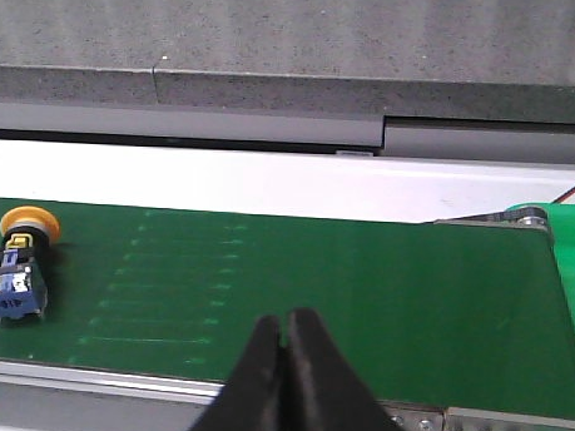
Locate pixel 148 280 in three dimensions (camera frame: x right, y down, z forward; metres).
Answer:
(-0.094, 0.043, 0.416)

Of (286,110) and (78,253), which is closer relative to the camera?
(78,253)

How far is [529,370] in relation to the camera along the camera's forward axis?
34.8 cm

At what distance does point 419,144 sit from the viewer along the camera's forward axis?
2.076 feet

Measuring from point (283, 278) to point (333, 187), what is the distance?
0.21 m

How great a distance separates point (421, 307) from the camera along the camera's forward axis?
0.39 metres

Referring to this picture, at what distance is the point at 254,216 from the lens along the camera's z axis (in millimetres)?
462

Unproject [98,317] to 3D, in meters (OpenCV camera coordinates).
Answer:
(-0.119, 0.064, 0.392)

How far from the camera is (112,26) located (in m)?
0.69

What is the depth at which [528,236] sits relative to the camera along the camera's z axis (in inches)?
17.00

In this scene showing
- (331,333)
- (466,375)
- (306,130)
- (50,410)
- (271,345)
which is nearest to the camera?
(271,345)

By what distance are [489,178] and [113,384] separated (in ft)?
1.34

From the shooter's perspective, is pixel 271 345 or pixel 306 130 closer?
pixel 271 345

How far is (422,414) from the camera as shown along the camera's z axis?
0.33 metres

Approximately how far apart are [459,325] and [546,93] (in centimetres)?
28.3

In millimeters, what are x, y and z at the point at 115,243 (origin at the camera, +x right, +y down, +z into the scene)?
(-124, 20, 446)

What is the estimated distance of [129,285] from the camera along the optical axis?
1.356 feet

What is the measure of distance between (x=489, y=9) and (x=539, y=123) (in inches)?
6.56

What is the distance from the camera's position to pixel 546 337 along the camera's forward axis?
365 mm

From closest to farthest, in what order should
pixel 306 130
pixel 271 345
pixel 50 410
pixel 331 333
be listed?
pixel 271 345 → pixel 331 333 → pixel 50 410 → pixel 306 130

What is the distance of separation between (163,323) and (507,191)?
36.2 centimetres

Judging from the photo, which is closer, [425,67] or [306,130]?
[425,67]

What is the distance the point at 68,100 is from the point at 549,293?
491 millimetres
